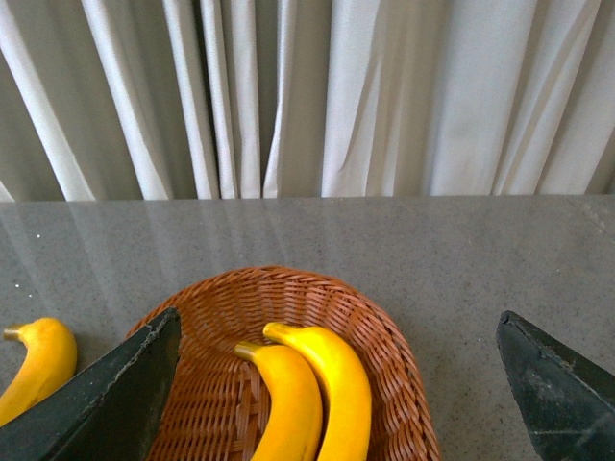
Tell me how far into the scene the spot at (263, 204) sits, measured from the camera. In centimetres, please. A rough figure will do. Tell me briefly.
The depth of the spot at (263, 204) is 64 cm.
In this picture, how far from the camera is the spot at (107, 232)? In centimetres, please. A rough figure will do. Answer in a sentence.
From where the picture was taken, the spot at (107, 232) is about 58 cm away.
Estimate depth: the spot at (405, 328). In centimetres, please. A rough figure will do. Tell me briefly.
The spot at (405, 328) sits 41 cm from the camera.
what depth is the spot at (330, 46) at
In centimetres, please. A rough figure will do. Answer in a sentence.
The estimated depth of the spot at (330, 46) from the camera is 52 cm.
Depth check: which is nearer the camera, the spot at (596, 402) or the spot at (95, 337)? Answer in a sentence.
Depth-wise, of the spot at (596, 402) and the spot at (95, 337), the nearer is the spot at (596, 402).
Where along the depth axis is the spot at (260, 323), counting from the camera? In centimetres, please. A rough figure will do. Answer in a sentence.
From the viewpoint of this photo, the spot at (260, 323) is 39 cm away.
